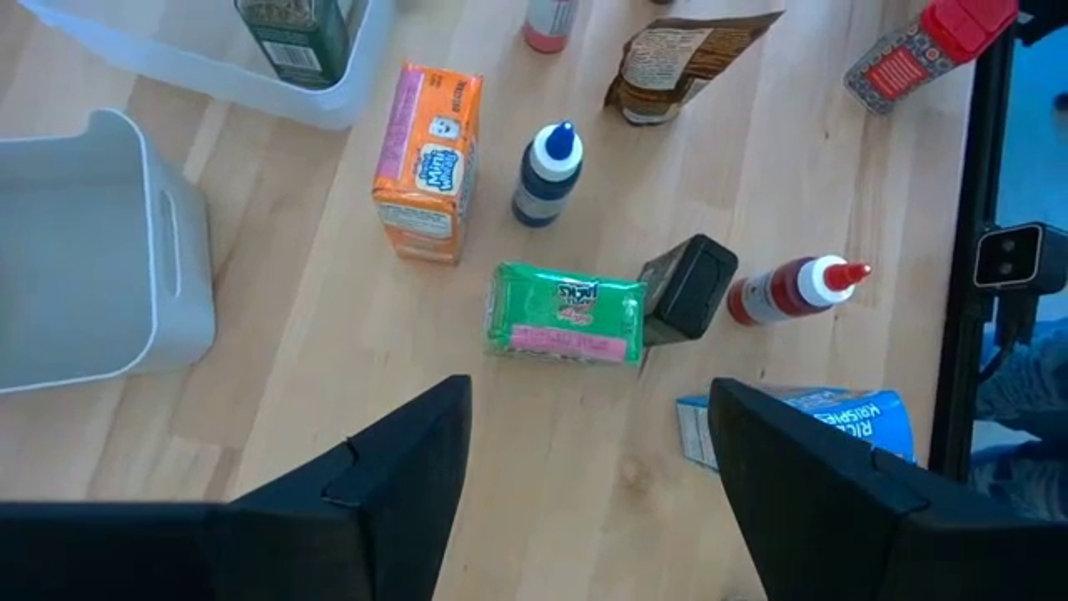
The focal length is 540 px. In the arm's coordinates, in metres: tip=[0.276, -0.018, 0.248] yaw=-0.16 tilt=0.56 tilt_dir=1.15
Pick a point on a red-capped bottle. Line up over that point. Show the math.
Red-capped bottle: pixel (810, 284)
Spot straight below the gripper: (494, 406)
Gap right in the image ≈ 0.170 m
Gap up in the image ≈ 0.067 m
Image right, in the arm's axes = (cos(yaw), sin(yaw)) = (cos(-0.16), sin(-0.16)) = (0.987, -0.159)
Image up, in the arm's axes = (-sin(yaw), cos(yaw)) = (0.159, 0.987)
Move = gap right × image right + gap up × image up = 0.170 × (0.987, -0.159) + 0.067 × (0.159, 0.987) = (0.178, 0.039) m
Target = tip + move = (0.276, -0.018) + (0.178, 0.039) = (0.454, 0.021) m
Distance to move = √(0.178² + 0.039²) = 0.182 m
Lined up to begin with (within 0.02 m)? 0.182 ≥ 0.02, so no
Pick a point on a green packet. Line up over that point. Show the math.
Green packet: pixel (561, 316)
Spot straight below the gripper: (494, 406)
Gap right in the image ≈ 0.020 m
Gap up in the image ≈ 0.040 m
Image right, in the arm's axes = (cos(yaw), sin(yaw)) = (cos(-0.16), sin(-0.16)) = (0.987, -0.159)
Image up, in the arm's axes = (-sin(yaw), cos(yaw)) = (0.159, 0.987)
Move = gap right × image right + gap up × image up = 0.020 × (0.987, -0.159) + 0.040 × (0.159, 0.987) = (0.026, 0.036) m
Target = tip + move = (0.276, -0.018) + (0.026, 0.036) = (0.302, 0.018) m
Distance to move = √(0.026² + 0.036²) = 0.044 m
Lined up to begin with (within 0.02 m)? 0.044 ≥ 0.02, so no
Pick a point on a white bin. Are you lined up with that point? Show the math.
White bin: pixel (105, 264)
Spot straight below the gripper: (494, 406)
Gap right in the image ≈ -0.246 m
Gap up in the image ≈ 0.088 m
Image right, in the arm's axes = (cos(yaw), sin(yaw)) = (cos(-0.16), sin(-0.16)) = (0.987, -0.159)
Image up, in the arm's axes = (-sin(yaw), cos(yaw)) = (0.159, 0.987)
Move = gap right × image right + gap up × image up = -0.246 × (0.987, -0.159) + 0.088 × (0.159, 0.987) = (-0.229, 0.126) m
Target = tip + move = (0.276, -0.018) + (-0.229, 0.126) = (0.047, 0.108) m
Distance to move = √((-0.229)² + 0.126²) = 0.261 m
Lined up (within 0.02 m)? 0.261 ≥ 0.02, so no
